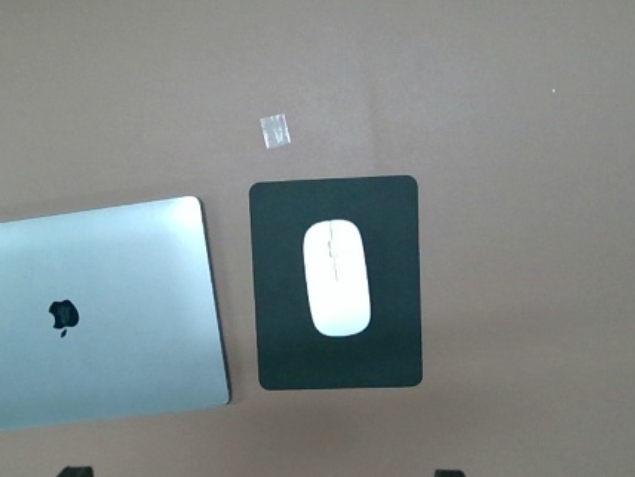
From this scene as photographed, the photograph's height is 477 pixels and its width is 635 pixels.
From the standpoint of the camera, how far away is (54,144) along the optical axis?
1.856 feet

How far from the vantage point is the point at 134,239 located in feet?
1.821

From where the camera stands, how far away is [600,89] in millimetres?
547

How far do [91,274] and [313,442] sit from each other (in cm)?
27.7

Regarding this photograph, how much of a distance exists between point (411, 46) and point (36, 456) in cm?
56.0

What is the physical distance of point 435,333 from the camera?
562 millimetres

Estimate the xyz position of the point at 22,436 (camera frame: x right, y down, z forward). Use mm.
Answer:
(-308, 206, 579)

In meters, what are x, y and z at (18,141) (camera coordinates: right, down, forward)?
(-0.298, -0.096, 0.567)

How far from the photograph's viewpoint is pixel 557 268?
0.555 m

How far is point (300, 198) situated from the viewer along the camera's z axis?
22.02 inches

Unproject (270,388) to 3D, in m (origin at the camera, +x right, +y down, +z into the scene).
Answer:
(-0.047, 0.150, 0.569)

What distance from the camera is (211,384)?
22.04 inches

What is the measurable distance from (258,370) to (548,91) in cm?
38.5

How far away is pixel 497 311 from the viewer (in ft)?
1.834

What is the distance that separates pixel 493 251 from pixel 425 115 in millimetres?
146

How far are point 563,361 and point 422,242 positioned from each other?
7.09 inches

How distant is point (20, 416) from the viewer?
570 mm

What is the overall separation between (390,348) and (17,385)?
0.380 meters
